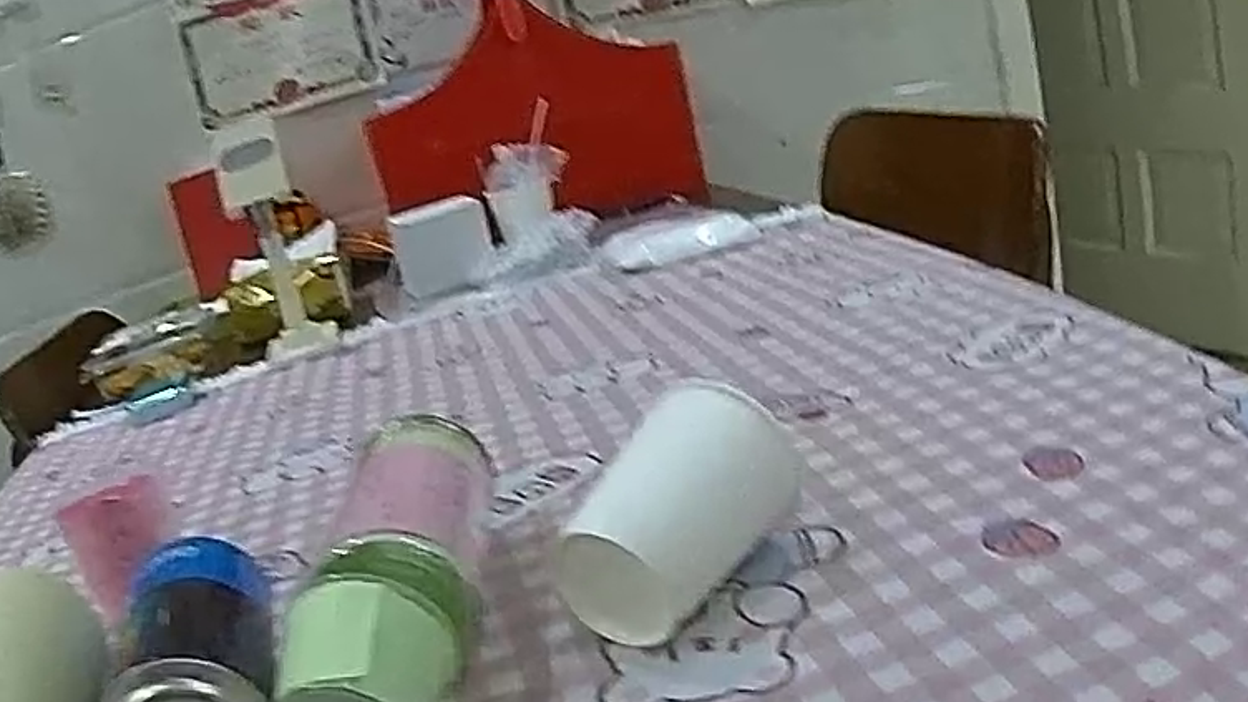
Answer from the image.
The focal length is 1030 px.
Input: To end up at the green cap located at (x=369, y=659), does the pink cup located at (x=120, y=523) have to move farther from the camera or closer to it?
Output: closer
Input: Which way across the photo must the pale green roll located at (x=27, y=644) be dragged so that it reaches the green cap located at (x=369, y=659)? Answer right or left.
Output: right
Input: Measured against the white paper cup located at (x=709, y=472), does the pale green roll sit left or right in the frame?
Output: left
